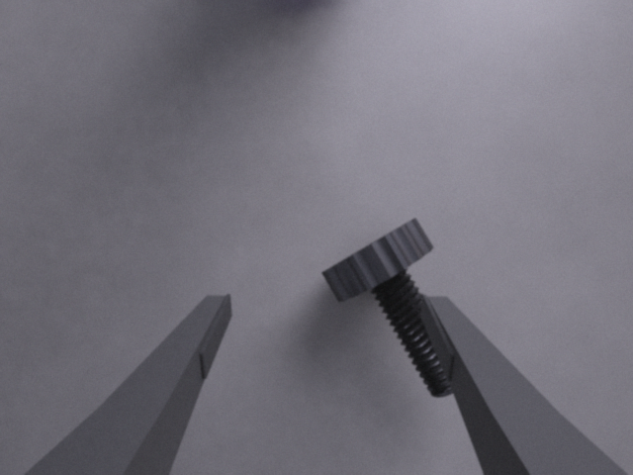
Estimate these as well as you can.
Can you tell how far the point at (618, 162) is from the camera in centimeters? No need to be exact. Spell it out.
Twenty-two centimetres
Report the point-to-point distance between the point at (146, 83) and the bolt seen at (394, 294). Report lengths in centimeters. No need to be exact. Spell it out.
Sixteen centimetres
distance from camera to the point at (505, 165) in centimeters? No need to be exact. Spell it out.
Twenty-two centimetres
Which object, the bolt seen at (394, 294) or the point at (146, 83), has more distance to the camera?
The point at (146, 83)
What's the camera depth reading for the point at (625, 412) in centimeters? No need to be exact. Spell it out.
Twenty-one centimetres
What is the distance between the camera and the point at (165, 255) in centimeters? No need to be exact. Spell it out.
Twenty-one centimetres
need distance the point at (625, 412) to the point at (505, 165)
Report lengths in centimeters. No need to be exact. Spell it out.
Thirteen centimetres
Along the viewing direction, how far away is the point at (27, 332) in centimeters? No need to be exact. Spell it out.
Twenty-one centimetres
